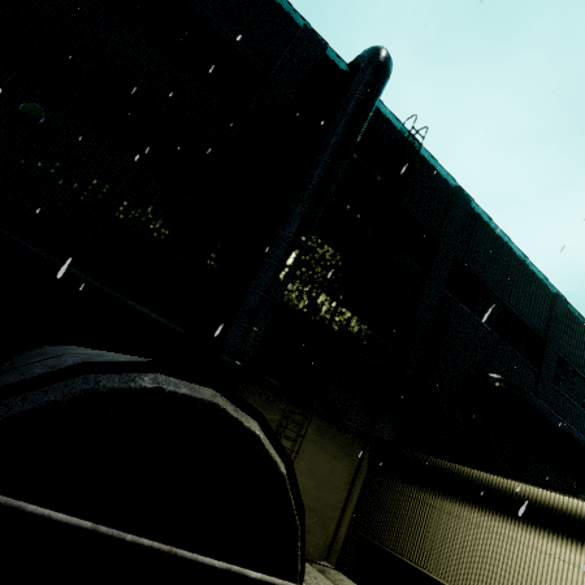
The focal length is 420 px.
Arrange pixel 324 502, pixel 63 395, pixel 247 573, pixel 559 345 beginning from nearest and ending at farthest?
pixel 63 395
pixel 247 573
pixel 324 502
pixel 559 345

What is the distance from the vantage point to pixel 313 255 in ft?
40.2

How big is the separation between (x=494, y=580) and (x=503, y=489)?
1.72 m

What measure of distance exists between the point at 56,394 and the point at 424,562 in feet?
34.3

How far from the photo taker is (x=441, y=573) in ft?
29.9

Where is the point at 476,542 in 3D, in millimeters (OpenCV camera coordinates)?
(3955, 5342, 8885)

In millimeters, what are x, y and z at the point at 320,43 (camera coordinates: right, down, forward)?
(905, -7841, 12876)

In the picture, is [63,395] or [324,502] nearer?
[63,395]

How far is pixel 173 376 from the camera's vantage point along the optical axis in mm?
2099

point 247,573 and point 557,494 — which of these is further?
point 557,494

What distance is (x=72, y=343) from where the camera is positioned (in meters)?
8.86

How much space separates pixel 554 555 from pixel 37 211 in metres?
11.6

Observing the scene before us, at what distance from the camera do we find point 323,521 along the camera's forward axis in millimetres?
11602

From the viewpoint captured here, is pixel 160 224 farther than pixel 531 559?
Yes

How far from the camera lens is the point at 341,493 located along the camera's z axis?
472 inches

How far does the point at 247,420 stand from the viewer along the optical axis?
7.26 ft

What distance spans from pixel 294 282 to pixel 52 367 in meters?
9.89

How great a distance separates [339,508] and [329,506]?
1.29 feet

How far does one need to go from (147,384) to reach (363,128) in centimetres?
1149

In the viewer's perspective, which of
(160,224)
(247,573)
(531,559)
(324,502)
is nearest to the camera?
(247,573)

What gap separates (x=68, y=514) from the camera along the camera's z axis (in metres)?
4.95

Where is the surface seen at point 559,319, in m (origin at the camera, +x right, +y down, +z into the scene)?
(12.45, 1.22, 18.92)

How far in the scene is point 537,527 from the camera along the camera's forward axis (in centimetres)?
814
